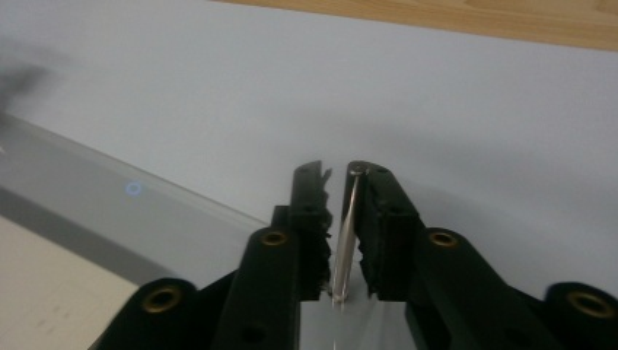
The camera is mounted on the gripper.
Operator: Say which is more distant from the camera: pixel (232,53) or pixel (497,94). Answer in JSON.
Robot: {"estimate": "pixel (232,53)"}
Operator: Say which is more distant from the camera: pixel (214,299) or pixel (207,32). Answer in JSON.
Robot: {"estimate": "pixel (207,32)"}
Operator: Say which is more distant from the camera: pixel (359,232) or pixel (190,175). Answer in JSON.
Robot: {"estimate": "pixel (190,175)"}
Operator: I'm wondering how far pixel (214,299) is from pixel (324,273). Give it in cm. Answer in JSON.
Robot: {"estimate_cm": 2.8}
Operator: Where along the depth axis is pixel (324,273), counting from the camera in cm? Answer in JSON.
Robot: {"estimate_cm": 8.0}
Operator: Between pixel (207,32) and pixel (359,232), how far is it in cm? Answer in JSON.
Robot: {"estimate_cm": 22.0}
